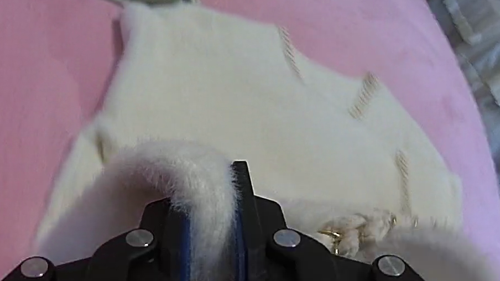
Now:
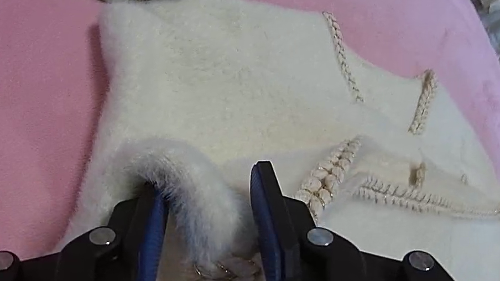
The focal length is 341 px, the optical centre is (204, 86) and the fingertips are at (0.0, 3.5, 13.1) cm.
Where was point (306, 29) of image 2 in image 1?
[261, 34]
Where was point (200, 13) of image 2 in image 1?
[185, 17]
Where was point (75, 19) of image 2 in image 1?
[104, 14]
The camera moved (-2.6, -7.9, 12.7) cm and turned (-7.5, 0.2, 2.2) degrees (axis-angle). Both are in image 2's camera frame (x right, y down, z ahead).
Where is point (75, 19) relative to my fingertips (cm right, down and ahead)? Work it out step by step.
In image 1: (104, 14)
Lens distortion: small
Corrected for the turn = (104, 14) rotated by (7.5, -0.2, -2.2) degrees = (95, -30)
Disparity in y = -30 - 19 = -49 px
Pixels from centre = -30 - 86 = -116 px
Depth = (focal length * move down - pixels from centre * move ahead) / disparity = (341 * (-7.9) - (-116) * 12.7) / (-49) = (-2693.9 - (-1473.2)) / (-49) = -1220.7 / (-49) = 24.9 cm
Right of the camera: about -10.1 cm
Down from the camera: about -5.3 cm
Offset = (right, down, depth) - fingertips = (-10.1, -5.3, 24.9) - (0.0, 3.5, 13.1) = (-10.1, -8.8, 11.8) cm
Between the fingers? no
